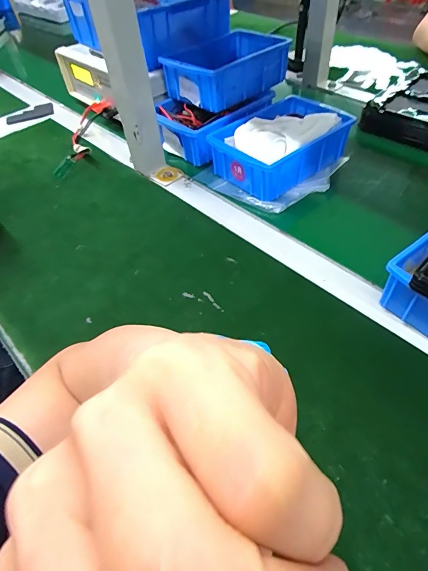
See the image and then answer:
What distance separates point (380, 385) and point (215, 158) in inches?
15.60

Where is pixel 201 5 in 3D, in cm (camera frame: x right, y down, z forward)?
(-2.0, -46.0, 59.9)

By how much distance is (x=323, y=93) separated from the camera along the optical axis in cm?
77.3

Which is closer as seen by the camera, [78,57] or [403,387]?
[403,387]

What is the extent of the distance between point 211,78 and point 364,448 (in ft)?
1.724

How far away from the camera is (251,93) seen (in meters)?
0.606

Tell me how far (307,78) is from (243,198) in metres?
0.411

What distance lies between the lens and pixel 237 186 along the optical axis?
566mm

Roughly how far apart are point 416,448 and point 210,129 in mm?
485

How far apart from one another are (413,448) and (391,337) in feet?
0.364

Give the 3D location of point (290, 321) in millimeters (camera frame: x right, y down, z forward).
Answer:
(83, 39, 386)

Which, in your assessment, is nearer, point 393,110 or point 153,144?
point 153,144

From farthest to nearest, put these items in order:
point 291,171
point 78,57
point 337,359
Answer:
point 78,57, point 291,171, point 337,359

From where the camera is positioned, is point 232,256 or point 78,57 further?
point 78,57

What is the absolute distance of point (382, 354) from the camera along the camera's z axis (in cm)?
35.5

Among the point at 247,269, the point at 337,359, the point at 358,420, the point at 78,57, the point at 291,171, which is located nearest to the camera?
the point at 358,420

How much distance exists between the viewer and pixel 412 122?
23.76 inches

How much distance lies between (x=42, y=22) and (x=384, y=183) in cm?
124.9

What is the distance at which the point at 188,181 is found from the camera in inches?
22.77

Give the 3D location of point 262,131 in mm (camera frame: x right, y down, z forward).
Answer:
(75, -233, 546)

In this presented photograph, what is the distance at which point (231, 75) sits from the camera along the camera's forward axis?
55.2 centimetres

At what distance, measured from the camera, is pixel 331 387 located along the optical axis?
0.339m

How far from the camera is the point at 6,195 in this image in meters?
0.597
